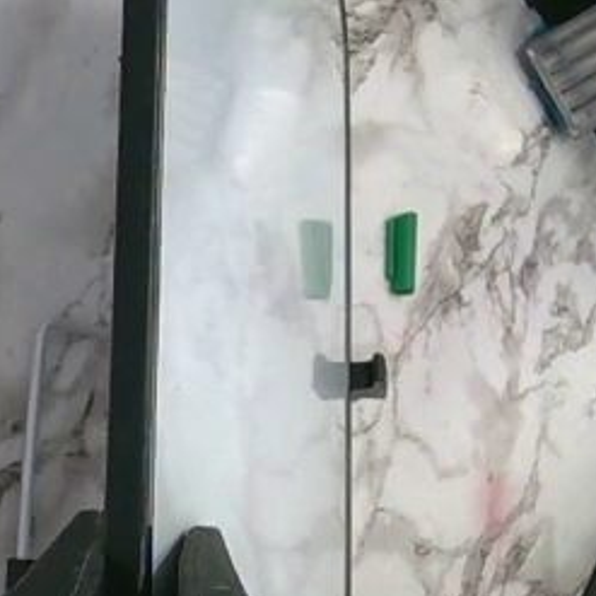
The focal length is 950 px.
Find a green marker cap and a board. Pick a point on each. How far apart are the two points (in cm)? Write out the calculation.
Green marker cap: at (401, 256), depth: about 47.2 cm
Board: at (244, 324), depth: about 18.9 cm
Gap in the image plane: about 11.9 cm
Depth gap = 47.2 - 18.9 = 28.3 cm
Straight-line distance = sqrt(gap in the image plane^2 + depth gap^2) = sqrt(11.9^2 + 28.3^2) = 30.7 cm
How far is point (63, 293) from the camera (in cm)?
35.8
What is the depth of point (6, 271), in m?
0.34
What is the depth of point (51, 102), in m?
0.36
